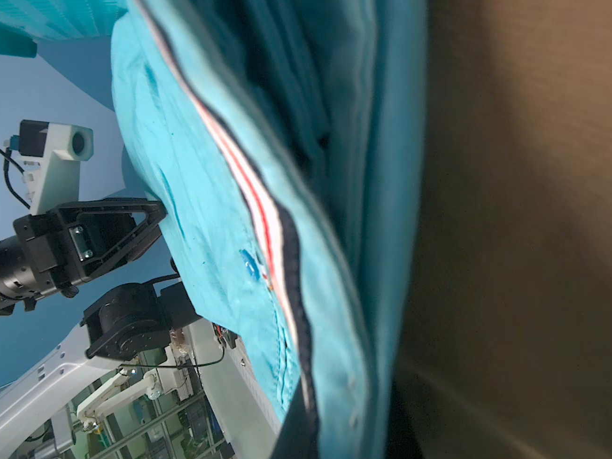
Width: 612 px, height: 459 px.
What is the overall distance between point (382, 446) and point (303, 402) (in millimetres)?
21

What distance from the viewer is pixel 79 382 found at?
1.438ft

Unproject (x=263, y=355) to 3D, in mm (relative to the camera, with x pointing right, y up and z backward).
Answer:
(-25, -71, -200)

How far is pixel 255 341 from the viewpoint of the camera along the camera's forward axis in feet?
0.682

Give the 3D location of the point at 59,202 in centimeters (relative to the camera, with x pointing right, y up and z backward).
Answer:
(-22.4, 2.4, -30.6)

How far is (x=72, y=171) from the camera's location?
1.028ft

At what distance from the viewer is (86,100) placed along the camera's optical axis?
60.8 centimetres

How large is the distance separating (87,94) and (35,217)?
43.2cm

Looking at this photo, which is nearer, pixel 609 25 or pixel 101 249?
pixel 609 25

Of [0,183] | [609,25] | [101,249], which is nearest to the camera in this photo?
[609,25]

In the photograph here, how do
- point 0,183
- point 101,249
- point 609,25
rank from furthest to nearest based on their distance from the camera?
point 0,183, point 101,249, point 609,25

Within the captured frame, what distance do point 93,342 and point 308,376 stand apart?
0.464m

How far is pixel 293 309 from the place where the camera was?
0.071 m

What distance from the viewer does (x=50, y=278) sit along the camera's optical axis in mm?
288

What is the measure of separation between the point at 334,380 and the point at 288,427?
0.015 metres

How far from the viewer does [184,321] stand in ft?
1.610

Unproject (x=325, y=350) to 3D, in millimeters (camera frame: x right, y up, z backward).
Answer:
(4, -23, -67)

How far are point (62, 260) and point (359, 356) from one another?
12.21 inches

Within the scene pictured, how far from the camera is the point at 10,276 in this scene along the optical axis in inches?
11.73

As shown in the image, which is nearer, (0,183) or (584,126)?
(584,126)

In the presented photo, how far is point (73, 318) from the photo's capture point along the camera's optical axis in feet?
2.438
